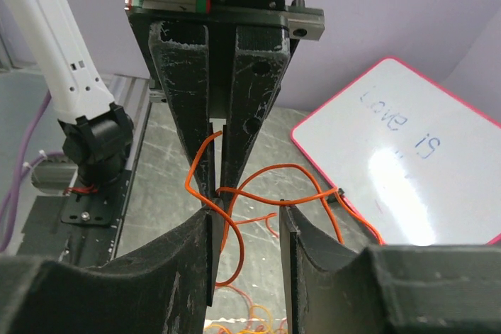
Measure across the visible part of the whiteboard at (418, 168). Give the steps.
True size ≈ 29.1 cm
Opposite edges: (367, 219), (478, 111)
Size in pixels = sqrt((478 - 367)^2 + (219 - 111)^2) = 155 px
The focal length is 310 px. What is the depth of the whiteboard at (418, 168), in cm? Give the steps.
Depth = focal length * true size / size in pixels = 310 * 29.1 / 155 = 58.2 cm
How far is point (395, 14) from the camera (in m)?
0.66
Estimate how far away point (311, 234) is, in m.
0.10
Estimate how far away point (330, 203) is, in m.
0.62
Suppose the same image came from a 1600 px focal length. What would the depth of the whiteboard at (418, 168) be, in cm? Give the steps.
Depth = focal length * true size / size in pixels = 1600 * 29.1 / 155 = 300.4 cm
